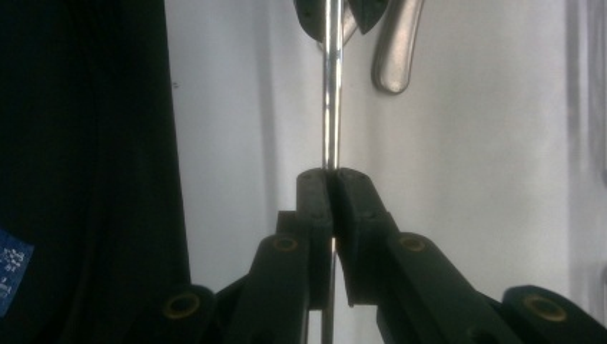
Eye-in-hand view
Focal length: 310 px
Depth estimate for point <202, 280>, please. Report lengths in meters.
0.163 meters
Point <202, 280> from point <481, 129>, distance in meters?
0.173 meters
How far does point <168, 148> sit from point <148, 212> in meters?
0.038 meters
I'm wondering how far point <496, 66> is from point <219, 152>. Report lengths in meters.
0.158 meters
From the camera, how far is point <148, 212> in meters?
0.168 meters
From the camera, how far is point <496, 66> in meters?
0.171 meters
